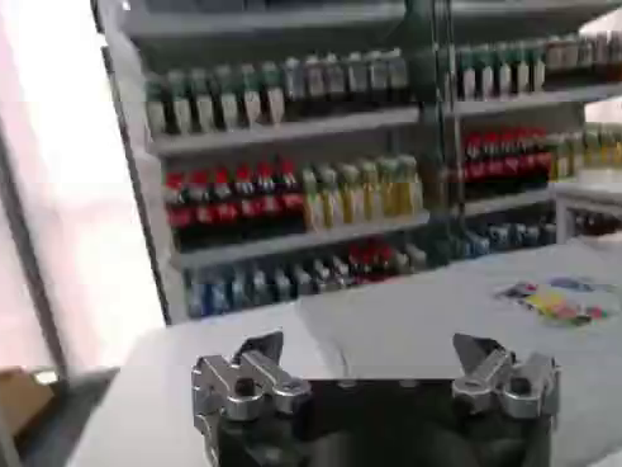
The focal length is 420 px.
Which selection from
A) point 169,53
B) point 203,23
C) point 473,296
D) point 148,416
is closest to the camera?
point 148,416

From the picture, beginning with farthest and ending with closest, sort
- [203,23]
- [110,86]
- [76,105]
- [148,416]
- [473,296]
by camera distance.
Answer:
[76,105]
[203,23]
[110,86]
[473,296]
[148,416]

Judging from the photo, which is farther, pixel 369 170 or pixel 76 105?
pixel 76 105

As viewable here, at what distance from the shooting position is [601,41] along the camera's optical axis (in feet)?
4.977

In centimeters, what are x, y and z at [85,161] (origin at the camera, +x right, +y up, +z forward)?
(-94.1, 29.9, 183.1)

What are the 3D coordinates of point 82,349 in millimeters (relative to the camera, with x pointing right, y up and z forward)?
(-1037, -531, 1982)

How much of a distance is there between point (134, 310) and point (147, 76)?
111.2cm

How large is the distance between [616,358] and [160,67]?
5.410 ft

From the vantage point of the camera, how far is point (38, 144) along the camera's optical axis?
5.891 ft

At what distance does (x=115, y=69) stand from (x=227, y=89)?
312mm

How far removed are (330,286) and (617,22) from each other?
6.637 ft

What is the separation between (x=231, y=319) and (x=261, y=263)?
94.4 centimetres

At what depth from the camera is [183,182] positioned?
1.390 meters

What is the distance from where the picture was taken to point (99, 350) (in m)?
1.997

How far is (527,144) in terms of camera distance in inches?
59.45

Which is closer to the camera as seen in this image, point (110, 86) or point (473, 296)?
point (473, 296)

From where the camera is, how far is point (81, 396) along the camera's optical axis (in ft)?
6.412

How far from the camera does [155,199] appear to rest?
130.3 centimetres

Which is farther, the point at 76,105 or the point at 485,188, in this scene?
the point at 76,105

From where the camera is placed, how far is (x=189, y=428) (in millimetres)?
404

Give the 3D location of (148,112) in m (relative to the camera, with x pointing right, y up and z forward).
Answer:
(-0.488, 0.367, 1.313)

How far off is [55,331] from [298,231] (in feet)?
4.185

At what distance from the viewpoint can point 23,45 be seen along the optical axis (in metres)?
1.722
